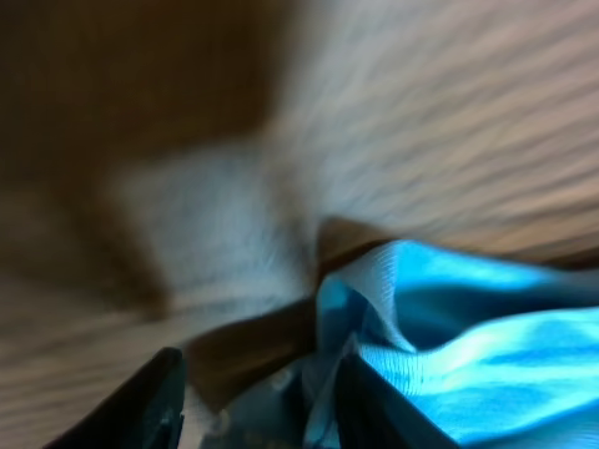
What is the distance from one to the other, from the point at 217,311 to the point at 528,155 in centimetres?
8.3

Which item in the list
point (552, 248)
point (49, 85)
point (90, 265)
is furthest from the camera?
point (552, 248)

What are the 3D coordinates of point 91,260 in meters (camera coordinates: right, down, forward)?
(-0.047, 0.008, 0.088)

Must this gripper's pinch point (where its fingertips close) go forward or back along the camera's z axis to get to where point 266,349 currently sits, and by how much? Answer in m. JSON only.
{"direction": "forward", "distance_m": 0.023}

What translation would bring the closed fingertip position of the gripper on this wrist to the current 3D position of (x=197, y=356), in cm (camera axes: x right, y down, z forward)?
(-2.0, 0.4, 1.9)

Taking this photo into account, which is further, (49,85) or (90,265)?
(90,265)

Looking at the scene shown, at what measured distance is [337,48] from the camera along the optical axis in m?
0.074

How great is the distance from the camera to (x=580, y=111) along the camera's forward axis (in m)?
0.093

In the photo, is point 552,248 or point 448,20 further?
point 552,248

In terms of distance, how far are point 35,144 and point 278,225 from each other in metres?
0.052

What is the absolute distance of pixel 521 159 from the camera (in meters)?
0.097

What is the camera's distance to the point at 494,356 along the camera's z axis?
0.396 ft

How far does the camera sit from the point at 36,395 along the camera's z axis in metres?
0.110

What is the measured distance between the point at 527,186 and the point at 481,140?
0.020m

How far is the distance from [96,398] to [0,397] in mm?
26

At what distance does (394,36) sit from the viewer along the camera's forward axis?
2.95 inches

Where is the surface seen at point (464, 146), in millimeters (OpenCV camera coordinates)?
(36, -17, 91)

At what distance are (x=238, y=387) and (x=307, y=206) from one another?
0.067 m

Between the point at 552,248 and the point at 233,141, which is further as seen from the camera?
the point at 552,248

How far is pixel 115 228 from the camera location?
8.5 centimetres

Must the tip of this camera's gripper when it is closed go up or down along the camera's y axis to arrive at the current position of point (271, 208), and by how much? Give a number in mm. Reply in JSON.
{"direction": "up", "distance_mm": 37}

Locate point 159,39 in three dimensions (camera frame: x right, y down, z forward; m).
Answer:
(-0.024, -0.031, 0.066)

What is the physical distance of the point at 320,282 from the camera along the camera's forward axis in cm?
10.6

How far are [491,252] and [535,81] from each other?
0.045 metres

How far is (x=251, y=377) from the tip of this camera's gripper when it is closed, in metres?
0.032

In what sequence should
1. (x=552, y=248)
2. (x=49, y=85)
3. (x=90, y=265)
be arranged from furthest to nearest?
(x=552, y=248) → (x=90, y=265) → (x=49, y=85)

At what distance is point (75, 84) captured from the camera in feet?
0.221
